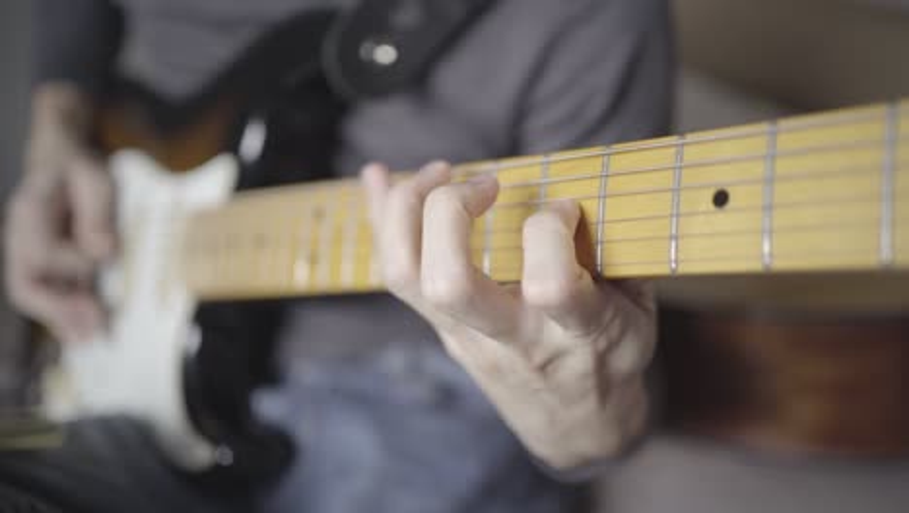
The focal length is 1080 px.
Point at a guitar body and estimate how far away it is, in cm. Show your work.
Location: (146, 282)
Edge pixels: (166, 453), (278, 26)
Size in the image = √((278 - 166)² + (453 - 26)²) = 441 px
Actual size ≈ 24.4 cm
Depth = focal length · actual size / size in the image = 1080 · 24.4 / 441 = 59.8 cm
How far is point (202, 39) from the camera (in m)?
0.679
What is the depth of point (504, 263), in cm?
39.1
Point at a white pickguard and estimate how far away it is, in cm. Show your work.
Location: (148, 309)
Edge pixels: (133, 414), (164, 170)
Size in the image = √((164 - 133)² + (414 - 170)²) = 246 px
Actual size ≈ 14.5 cm
Depth = focal length · actual size / size in the image = 1080 · 14.5 / 246 = 63.7 cm
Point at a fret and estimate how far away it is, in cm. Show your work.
Location: (888, 185)
Edge pixels: (884, 265), (892, 103)
Size in the image = √((892 - 884)² + (265 - 103)²) = 162 px
Actual size ≈ 4.5 cm
Depth = focal length · actual size / size in the image = 1080 · 4.5 / 162 = 30.0 cm
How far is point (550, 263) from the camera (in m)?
0.345
